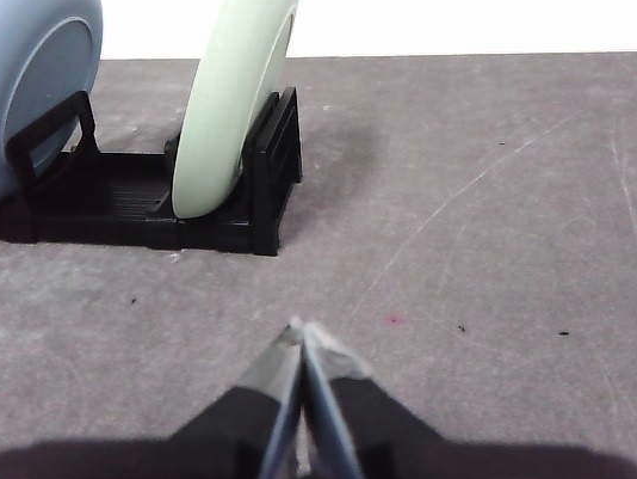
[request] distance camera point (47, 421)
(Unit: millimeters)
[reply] It's roughly 259 millimeters from the lens.
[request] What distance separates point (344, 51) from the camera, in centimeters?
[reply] I'd estimate 73.2 centimeters.
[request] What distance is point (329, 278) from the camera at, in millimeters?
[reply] Approximately 341 millimeters.
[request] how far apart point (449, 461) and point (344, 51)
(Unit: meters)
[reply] 0.731 meters
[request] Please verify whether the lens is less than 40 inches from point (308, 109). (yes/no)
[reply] yes
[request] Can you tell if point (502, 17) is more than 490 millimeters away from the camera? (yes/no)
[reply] yes
